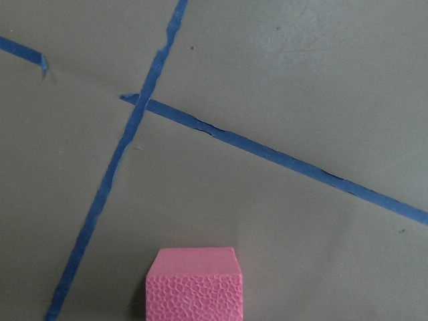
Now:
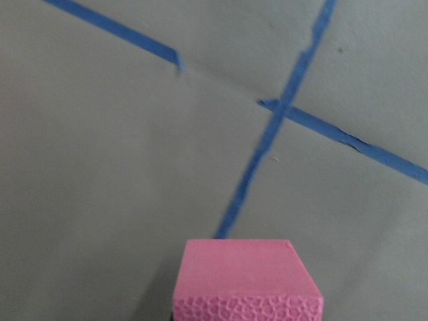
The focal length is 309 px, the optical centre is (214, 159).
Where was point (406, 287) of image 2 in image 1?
[267, 258]
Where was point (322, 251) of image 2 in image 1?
[187, 231]
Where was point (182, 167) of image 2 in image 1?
[51, 160]
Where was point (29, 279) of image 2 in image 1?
out of view
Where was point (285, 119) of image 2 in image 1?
[146, 111]
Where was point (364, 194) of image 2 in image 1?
[222, 175]
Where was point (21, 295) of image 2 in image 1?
out of view
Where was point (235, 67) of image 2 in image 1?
[97, 66]
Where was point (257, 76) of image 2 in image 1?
[118, 73]
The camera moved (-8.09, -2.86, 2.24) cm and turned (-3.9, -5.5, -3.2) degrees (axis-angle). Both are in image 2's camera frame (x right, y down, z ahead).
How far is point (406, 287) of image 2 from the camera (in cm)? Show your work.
In image 1: (267, 258)
Lens distortion: small
Corrected for the turn = (267, 258) rotated by (3.9, 5.5, 3.2) degrees = (292, 241)
Parallax in x = 292 - 406 = -114 px
Pixels from centre = 292 - 214 = 78 px
Depth = (focal length * move right - pixels from centre * move ahead) / parallax = (309 * (-8.09) - 78 * 2.24) / (-114) = (-2499.81 - 174.72) / (-114) = -2674.53 / (-114) = 23.5 cm
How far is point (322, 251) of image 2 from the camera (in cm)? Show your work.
In image 1: (187, 231)
Lens distortion: small
Corrected for the turn = (187, 231) rotated by (3.9, 5.5, 3.2) degrees = (214, 208)
Parallax in x = 214 - 322 = -108 px
Pixels from centre = 214 - 214 = 0 px
Depth = (focal length * move right - pixels from centre * move ahead) / parallax = (309 * (-8.09) - 0 * 2.24) / (-108) = (-2499.81 - 0) / (-108) = -2499.81 / (-108) = 23.1 cm
